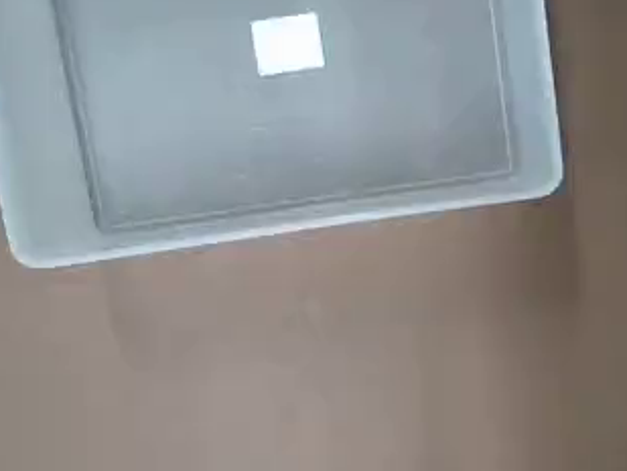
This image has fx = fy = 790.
Operator: Would the small white label at column 287, row 43 go between two walls 8 centimeters apart? Write 1 for yes and 0 for no.
Robot: 1
